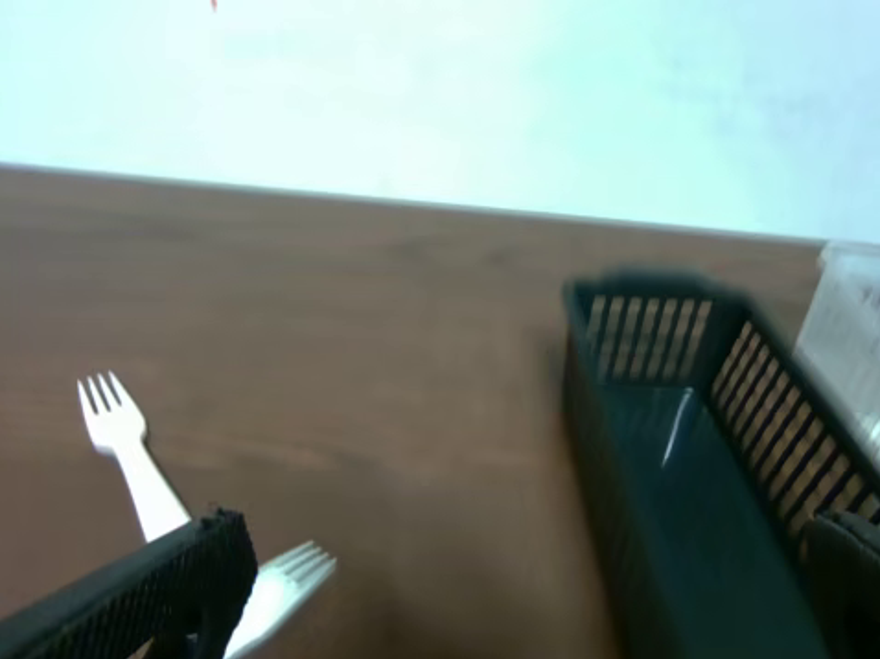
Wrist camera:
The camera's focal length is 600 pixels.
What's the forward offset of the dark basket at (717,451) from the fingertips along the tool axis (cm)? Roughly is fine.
24 cm or so.
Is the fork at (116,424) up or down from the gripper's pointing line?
Move down.
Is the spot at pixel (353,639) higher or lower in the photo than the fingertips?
In the photo, the spot at pixel (353,639) appears lower than the fingertips.
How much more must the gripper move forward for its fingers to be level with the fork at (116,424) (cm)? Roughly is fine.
It's 20 cm.
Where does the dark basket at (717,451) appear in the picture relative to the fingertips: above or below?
In the picture, the dark basket at (717,451) is above the fingertips.
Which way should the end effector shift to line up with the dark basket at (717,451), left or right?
Should be right.
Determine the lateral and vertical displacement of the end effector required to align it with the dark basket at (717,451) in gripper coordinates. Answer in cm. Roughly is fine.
Move 12 cm right and 16 cm down.
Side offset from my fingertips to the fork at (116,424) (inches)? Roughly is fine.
Close to 9 in left.
